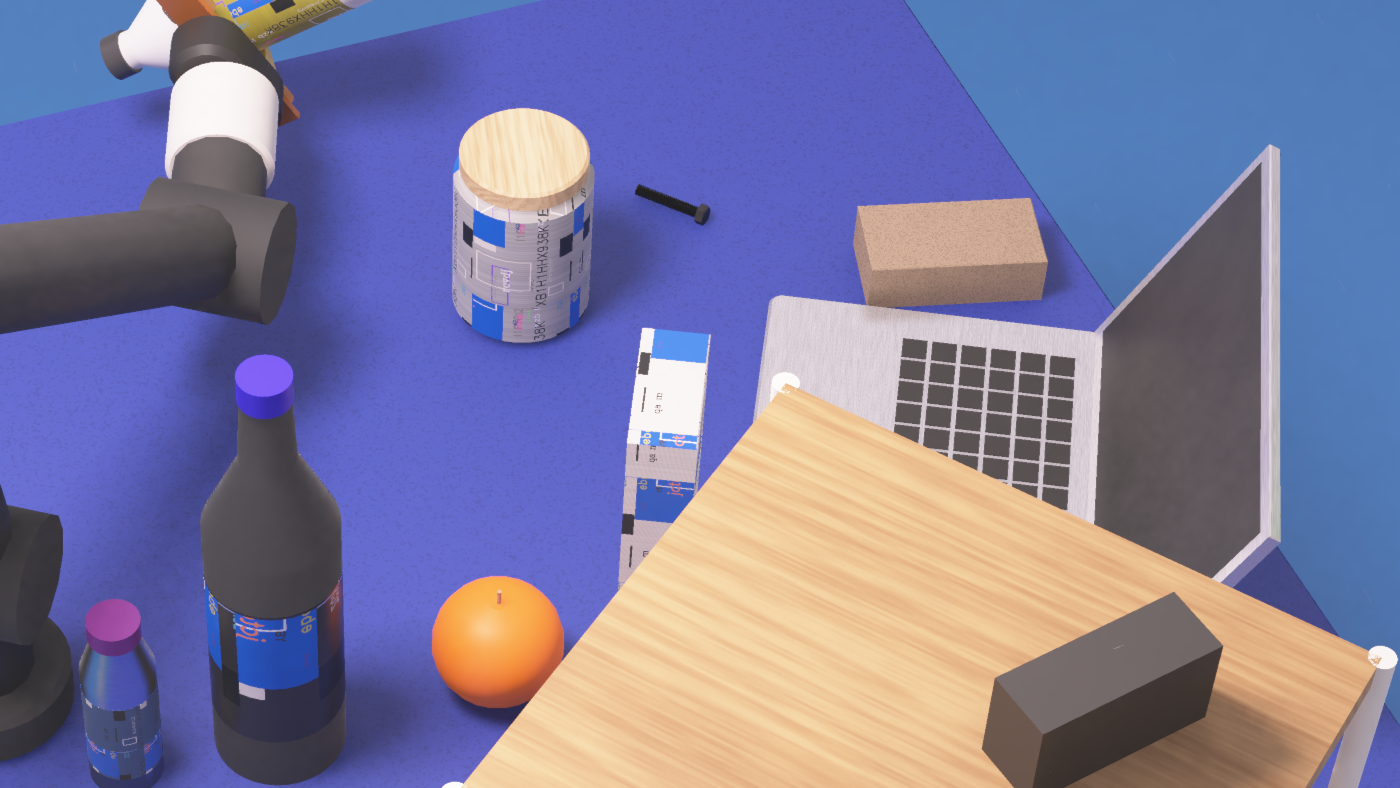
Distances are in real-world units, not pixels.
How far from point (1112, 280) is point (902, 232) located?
1137 mm

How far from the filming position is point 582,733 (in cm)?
134.3

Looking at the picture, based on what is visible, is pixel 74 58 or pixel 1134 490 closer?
pixel 1134 490

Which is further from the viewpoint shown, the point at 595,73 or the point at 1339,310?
the point at 1339,310

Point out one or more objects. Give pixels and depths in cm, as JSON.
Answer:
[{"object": "block", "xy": [1102, 696], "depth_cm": 131.4}, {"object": "box", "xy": [949, 253], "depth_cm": 235.0}]

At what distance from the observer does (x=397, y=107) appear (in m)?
2.47

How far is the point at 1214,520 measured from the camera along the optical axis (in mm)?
2064

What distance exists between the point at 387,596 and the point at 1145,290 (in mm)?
519

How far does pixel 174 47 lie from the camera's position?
2.26m

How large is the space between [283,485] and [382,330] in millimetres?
414

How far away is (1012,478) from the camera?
7.382 feet

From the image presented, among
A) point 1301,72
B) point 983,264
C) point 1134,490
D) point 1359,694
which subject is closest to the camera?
point 1359,694

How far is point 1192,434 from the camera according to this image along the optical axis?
214.0cm

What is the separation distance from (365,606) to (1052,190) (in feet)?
4.98

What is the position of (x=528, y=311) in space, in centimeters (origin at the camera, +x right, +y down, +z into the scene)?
(-10.8, -5.2, 229.5)

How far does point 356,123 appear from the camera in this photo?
2.46 m

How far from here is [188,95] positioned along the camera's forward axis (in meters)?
2.24

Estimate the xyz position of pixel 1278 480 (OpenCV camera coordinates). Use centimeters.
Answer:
(32.3, 4.8, 202.5)
